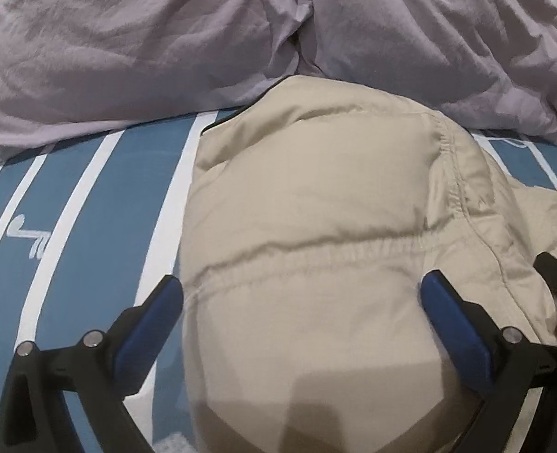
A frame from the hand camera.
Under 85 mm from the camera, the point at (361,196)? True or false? False.
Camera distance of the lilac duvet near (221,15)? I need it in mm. 257
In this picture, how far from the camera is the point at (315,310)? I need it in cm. 9.9
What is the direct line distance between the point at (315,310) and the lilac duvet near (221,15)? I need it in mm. 321
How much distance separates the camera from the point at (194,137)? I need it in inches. 12.3
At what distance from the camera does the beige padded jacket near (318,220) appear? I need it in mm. 109
